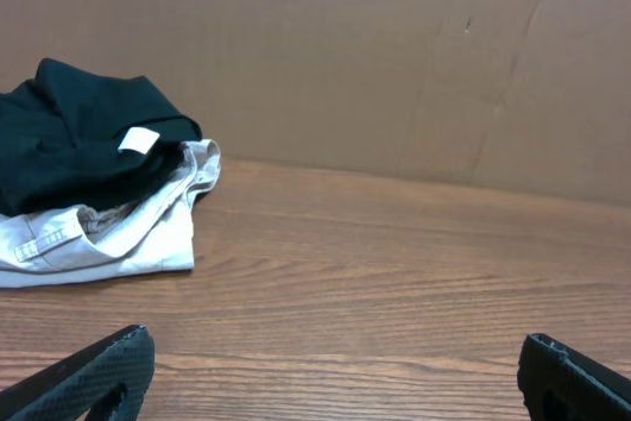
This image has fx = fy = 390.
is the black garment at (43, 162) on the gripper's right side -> No.
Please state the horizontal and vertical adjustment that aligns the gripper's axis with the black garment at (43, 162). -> Left by 8.7 in; down by 0.8 in.
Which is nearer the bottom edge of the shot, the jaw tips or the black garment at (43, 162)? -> The jaw tips.
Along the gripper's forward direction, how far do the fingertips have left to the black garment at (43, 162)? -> 8.0 in.
